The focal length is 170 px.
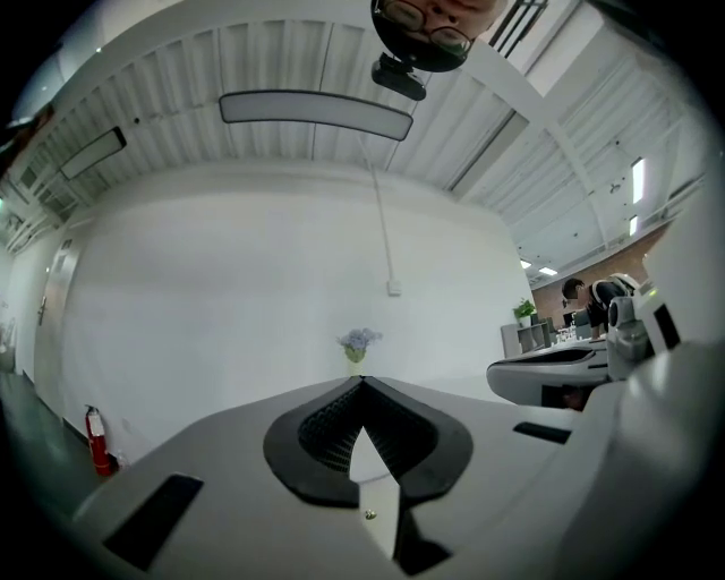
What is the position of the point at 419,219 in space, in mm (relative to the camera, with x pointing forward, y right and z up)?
(1374, 501, 626)

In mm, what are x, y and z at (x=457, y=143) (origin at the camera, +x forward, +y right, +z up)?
(1162, 881, 1373)

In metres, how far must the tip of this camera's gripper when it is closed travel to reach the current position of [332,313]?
0.827

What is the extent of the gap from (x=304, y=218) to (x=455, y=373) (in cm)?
146.1

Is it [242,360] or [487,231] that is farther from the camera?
[487,231]

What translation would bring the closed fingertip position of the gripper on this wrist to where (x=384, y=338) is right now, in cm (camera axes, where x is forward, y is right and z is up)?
(83.3, 12.0, -21.4)

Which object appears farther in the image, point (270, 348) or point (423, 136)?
point (423, 136)

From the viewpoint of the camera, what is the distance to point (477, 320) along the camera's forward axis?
117.9 cm

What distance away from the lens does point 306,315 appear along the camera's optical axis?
34.55 inches

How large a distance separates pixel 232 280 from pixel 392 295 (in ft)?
3.109

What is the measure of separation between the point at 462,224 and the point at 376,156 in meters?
1.091

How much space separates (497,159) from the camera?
1075 millimetres

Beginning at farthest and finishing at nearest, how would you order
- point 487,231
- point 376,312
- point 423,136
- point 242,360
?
point 487,231 → point 423,136 → point 376,312 → point 242,360

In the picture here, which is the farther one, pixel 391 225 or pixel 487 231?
pixel 487 231

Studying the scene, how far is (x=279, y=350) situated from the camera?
78.2 cm

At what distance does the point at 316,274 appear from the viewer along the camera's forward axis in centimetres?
96.8

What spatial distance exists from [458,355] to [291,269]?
120.4 centimetres

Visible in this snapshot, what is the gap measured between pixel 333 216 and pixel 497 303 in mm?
1587

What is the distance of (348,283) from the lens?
1.000 metres

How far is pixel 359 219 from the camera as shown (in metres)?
1.196

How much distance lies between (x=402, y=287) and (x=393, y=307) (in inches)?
6.28

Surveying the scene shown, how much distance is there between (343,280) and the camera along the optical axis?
3.279 feet

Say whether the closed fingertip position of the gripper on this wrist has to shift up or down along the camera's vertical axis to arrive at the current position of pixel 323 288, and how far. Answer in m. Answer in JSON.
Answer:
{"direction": "up", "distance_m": 0.070}

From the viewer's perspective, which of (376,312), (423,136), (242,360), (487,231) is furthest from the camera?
(487,231)

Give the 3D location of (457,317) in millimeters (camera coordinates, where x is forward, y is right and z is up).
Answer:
(1130, 685, -192)

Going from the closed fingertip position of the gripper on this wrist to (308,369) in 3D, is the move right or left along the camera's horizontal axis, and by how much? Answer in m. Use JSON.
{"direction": "left", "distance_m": 0.273}

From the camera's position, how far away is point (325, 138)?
116.4 centimetres
